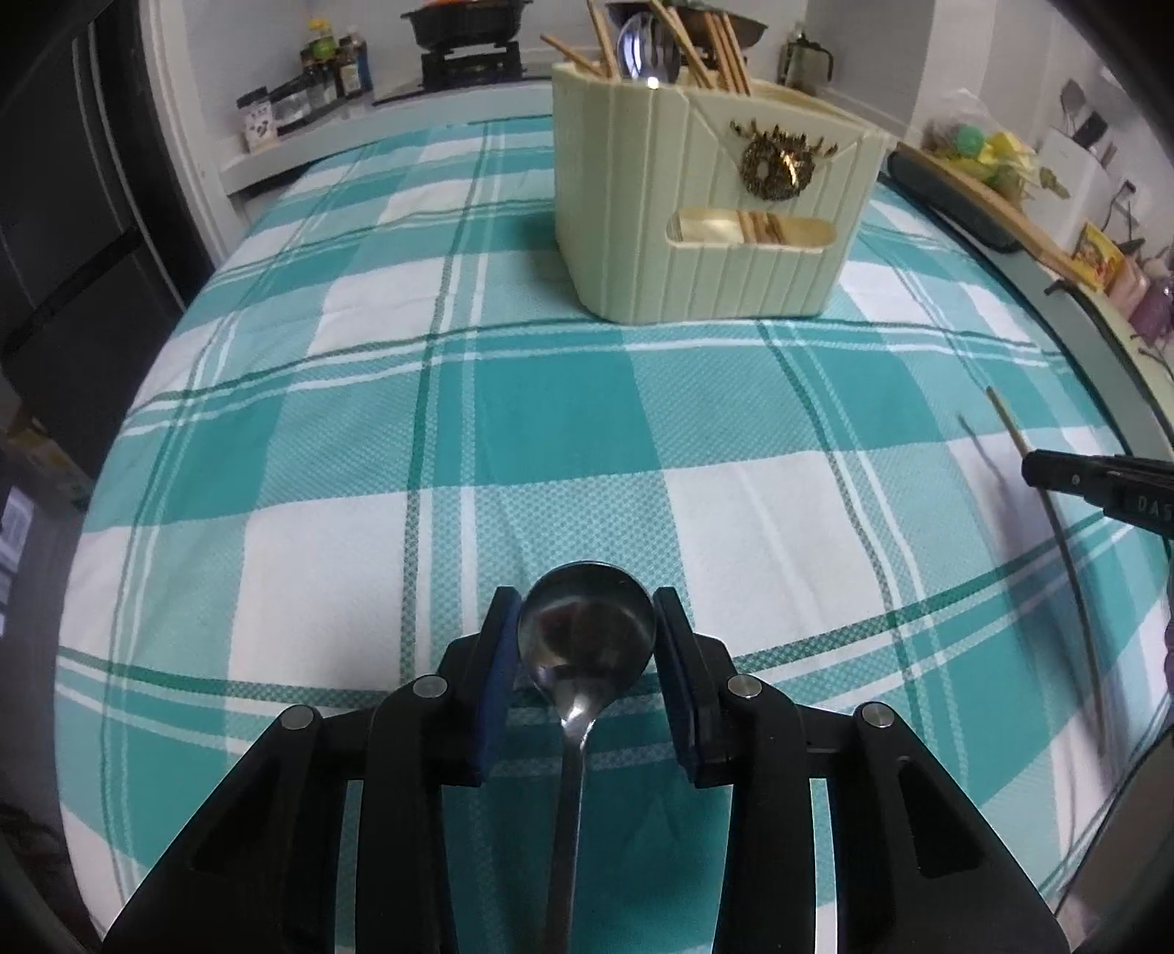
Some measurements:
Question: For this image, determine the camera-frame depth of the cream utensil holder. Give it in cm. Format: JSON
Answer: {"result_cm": 16.9}

